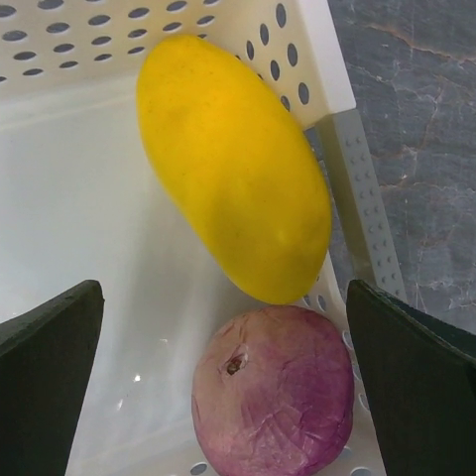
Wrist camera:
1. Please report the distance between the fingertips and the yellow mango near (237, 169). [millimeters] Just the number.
41
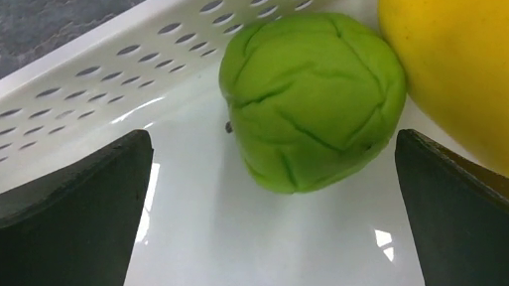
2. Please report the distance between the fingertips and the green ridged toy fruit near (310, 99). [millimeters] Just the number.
22
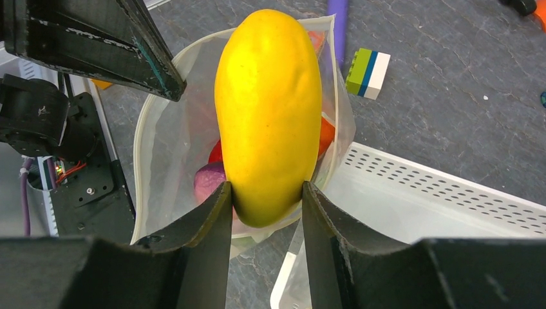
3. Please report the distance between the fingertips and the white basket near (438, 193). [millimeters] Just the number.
291
